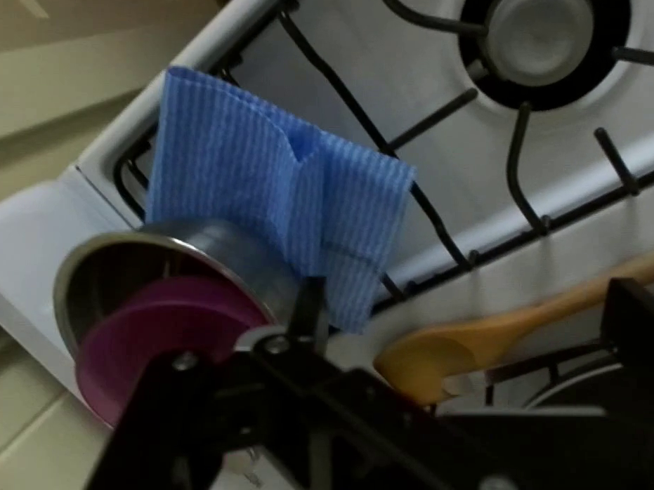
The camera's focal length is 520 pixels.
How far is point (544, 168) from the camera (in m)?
0.347
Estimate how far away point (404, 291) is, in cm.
41.8
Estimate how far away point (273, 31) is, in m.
0.353
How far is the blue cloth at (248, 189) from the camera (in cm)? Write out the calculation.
Real size ≈ 17.8 cm
Edge pixels: (156, 148), (389, 253)
Size in pixels = √((389 - 156)² + (253 - 148)²) = 256 px
Distance from the camera = focal length × real size / size in pixels = 520 × 17.8 / 256 = 36.2 cm
